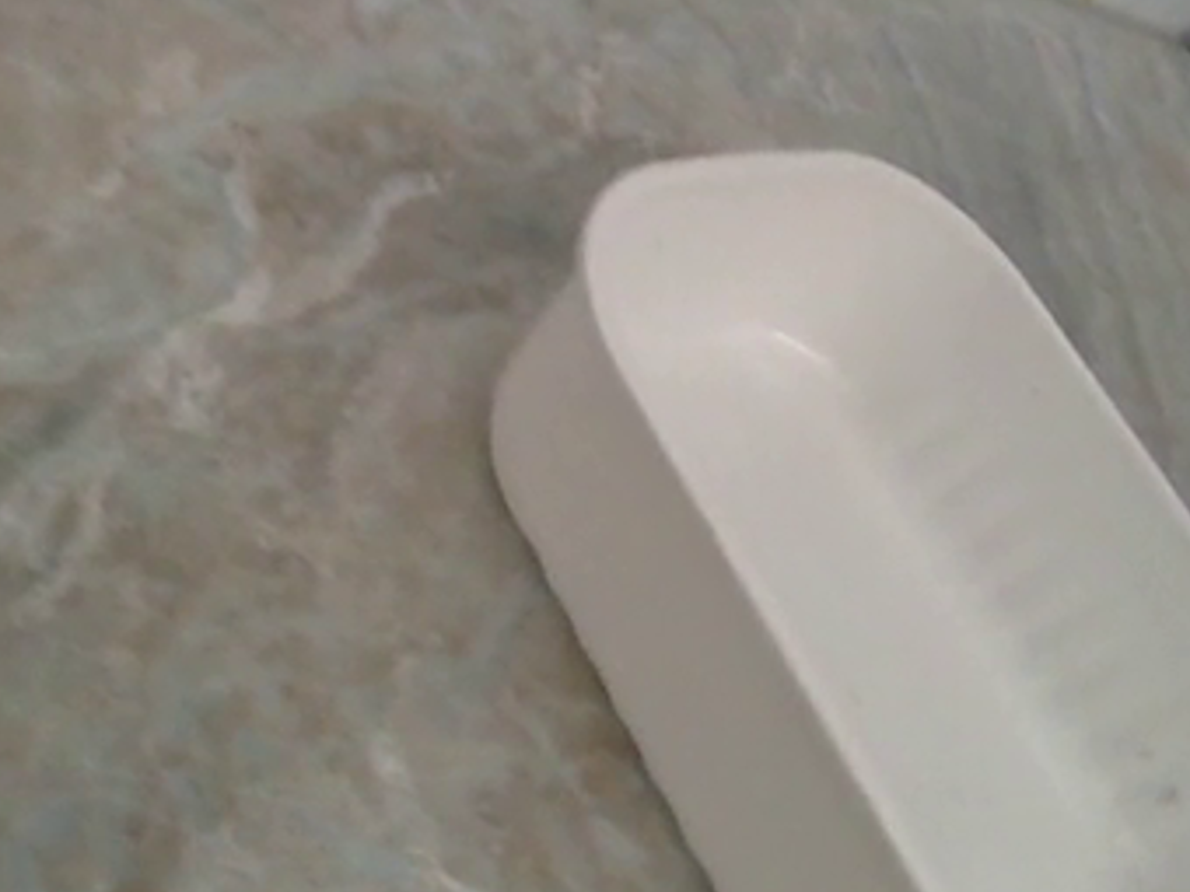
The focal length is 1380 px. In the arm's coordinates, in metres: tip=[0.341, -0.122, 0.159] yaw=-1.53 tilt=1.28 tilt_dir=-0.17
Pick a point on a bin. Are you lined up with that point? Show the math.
Bin: pixel (652, 529)
Spot straight below the gripper: below the picture
Offset right in the picture ~ 0.076 m
Offset up in the picture ~ 0.113 m
Picture right, in the arm's axes = (cos(yaw), sin(yaw)) = (cos(-1.53), sin(-1.53)) = (0.041, -0.999)
Picture up, in the arm's axes = (-sin(yaw), cos(yaw)) = (0.999, 0.041)
Move = offset right * picture right + offset up * picture up = 0.076 * (0.041, -0.999) + 0.113 * (0.999, 0.041) = (0.116, -0.071) m
Goal = tip + move = (0.341, -0.122) + (0.116, -0.071) = (0.457, -0.193) m
Distance to move = sqrt(0.116**2 + (-0.071)**2) = 0.136 m
Lined up (within 0.02 m)? 0.136 >= 0.02, so no
